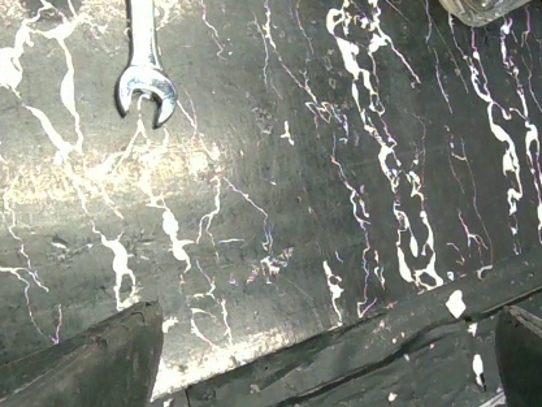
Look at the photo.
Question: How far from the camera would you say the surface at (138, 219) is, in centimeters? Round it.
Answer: 32 centimeters.

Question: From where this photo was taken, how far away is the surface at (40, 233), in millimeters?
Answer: 295 millimeters.

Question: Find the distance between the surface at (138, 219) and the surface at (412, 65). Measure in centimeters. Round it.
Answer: 25 centimeters.

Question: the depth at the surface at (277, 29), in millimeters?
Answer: 386 millimeters.

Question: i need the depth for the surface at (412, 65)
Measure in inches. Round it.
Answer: 17 inches.

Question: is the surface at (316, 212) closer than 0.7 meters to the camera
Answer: Yes.

